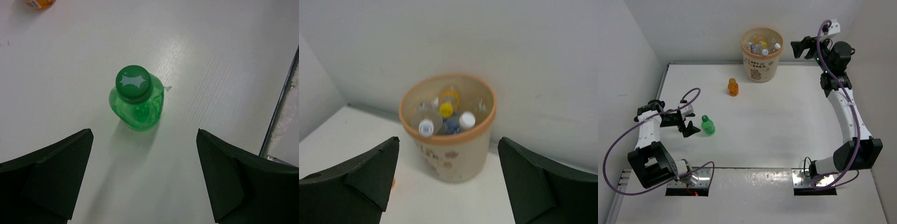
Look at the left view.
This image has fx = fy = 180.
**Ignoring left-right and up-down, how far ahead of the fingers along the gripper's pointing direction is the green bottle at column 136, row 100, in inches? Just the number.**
0.9

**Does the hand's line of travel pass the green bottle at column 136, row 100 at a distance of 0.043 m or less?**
Yes

